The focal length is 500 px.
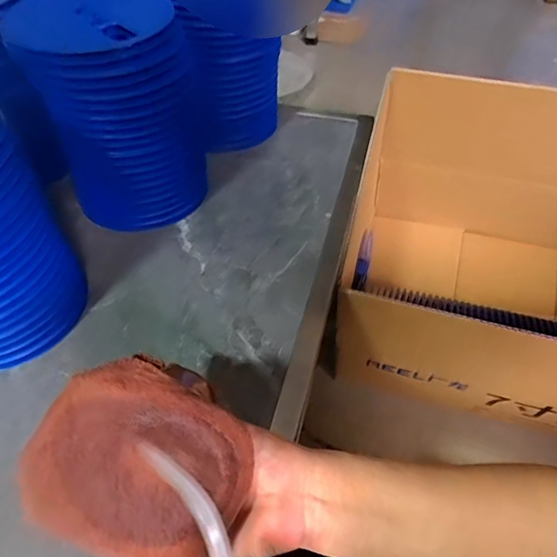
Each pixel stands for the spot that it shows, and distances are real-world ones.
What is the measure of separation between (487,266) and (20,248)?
41.13 inches

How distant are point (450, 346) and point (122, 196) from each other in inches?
19.09

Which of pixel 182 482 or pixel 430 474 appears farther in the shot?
pixel 430 474

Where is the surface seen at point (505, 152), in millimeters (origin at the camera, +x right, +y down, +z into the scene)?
(418, -232, 922)

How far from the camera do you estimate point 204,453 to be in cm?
28.0

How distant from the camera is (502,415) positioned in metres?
0.878

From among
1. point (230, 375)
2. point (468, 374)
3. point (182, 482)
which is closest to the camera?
point (182, 482)

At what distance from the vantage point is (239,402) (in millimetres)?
498

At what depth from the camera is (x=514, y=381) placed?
0.742m

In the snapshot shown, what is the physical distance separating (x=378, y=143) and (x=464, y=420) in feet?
1.865

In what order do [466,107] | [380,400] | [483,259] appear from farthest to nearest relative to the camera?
[483,259], [380,400], [466,107]

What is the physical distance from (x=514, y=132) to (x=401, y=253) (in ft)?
1.437

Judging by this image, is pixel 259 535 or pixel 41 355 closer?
pixel 259 535

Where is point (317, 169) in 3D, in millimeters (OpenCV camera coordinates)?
(59, -164, 757)

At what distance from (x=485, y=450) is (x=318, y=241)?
56.0cm

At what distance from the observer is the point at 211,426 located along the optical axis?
28.5cm

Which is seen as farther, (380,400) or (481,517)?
(380,400)

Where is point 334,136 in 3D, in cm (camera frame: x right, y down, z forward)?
(9.2, -23.3, 82.5)

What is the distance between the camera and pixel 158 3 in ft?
1.810

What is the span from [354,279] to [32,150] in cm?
59.7

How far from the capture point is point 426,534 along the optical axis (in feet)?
0.993

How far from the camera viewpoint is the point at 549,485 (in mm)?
320

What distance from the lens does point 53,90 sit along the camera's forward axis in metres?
0.527
